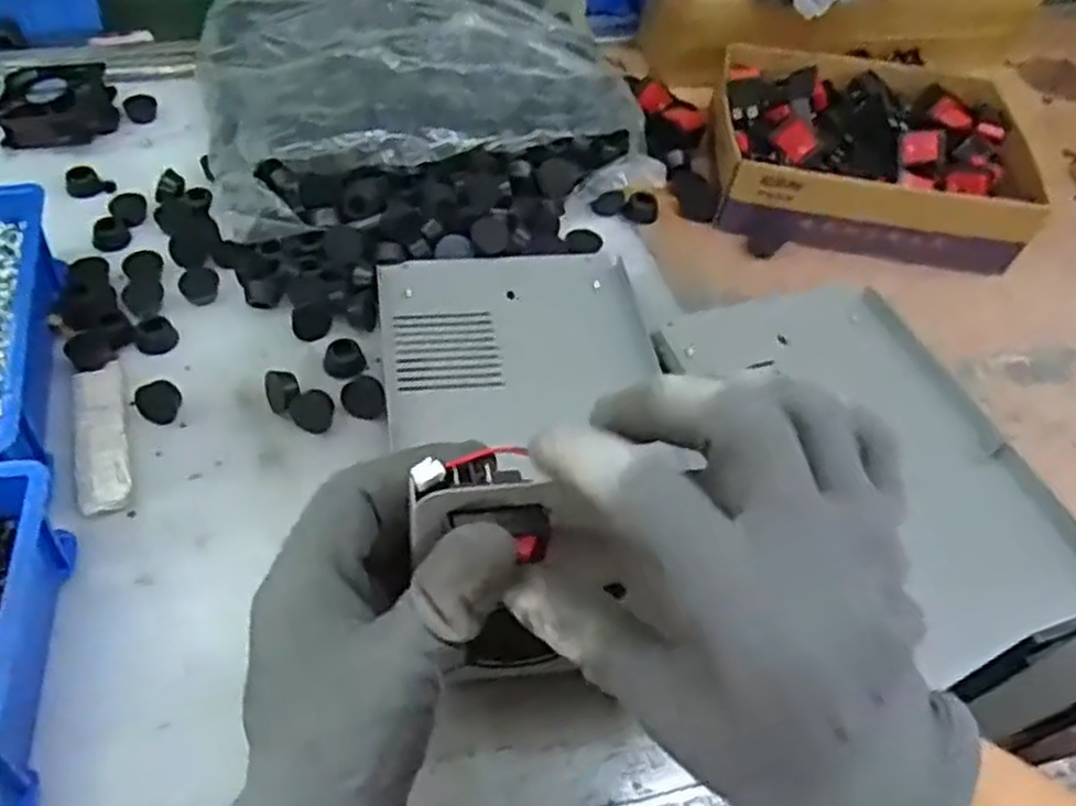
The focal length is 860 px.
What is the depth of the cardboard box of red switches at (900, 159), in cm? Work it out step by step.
Opposite edges: (710, 138), (1046, 185)
Real size ≈ 24.8 cm
Apparent size = √((1046 - 710)² + (185 - 138)²) = 339 px
Distance = focal length · real size / apparent size = 860 · 24.8 / 339 = 62.9 cm
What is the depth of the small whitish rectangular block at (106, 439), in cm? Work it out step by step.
Opposite edges: (95, 370), (107, 513)
Real size ≈ 7.8 cm
Apparent size = √((107 - 95)² + (513 - 370)²) = 144 px
Distance = focal length · real size / apparent size = 860 · 7.8 / 144 = 46.6 cm
